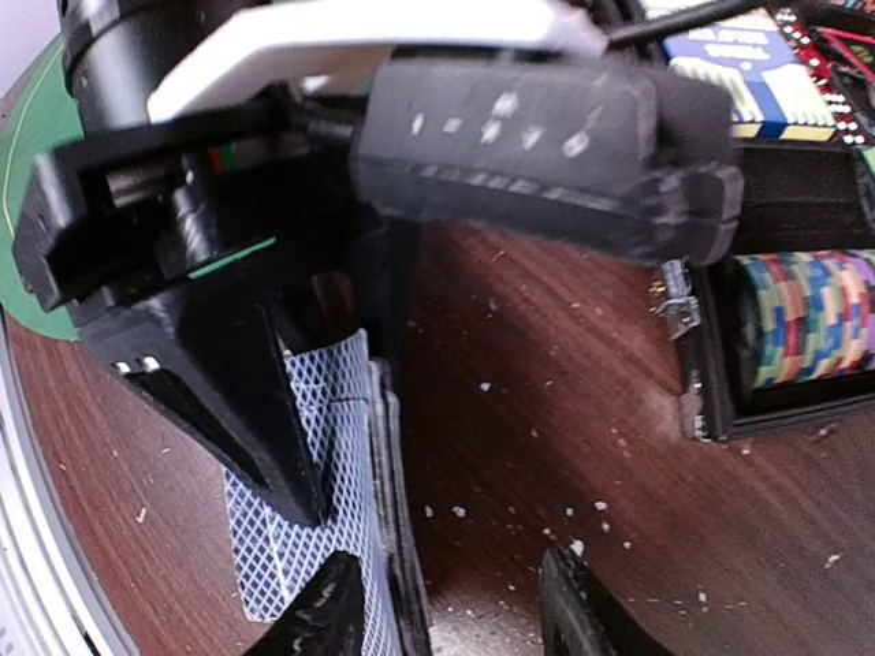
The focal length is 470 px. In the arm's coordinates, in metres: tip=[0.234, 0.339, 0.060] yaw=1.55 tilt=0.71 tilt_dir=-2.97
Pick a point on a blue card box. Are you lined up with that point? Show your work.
Blue card box: pixel (745, 75)
Spot straight below the gripper: (475, 537)
Offset right in the image: about 0.115 m
Offset up in the image: about 0.153 m
Image right, in the arm's axes = (cos(yaw), sin(yaw)) = (cos(1.55), sin(1.55)) = (0.021, 1.000)
Image up, in the arm's axes = (-sin(yaw), cos(yaw)) = (-1.000, 0.021)
Move = offset right * image right + offset up * image up = 0.115 * (0.021, 1.000) + 0.153 * (-1.000, 0.021) = (-0.151, 0.118) m
Target = tip + move = (0.234, 0.339) + (-0.151, 0.118) = (0.083, 0.457) m
Length of the move = sqrt((-0.151)^2 + 0.118^2) = 0.192 m
Lined up (within 0.02 m)? 0.192 >= 0.02, so no
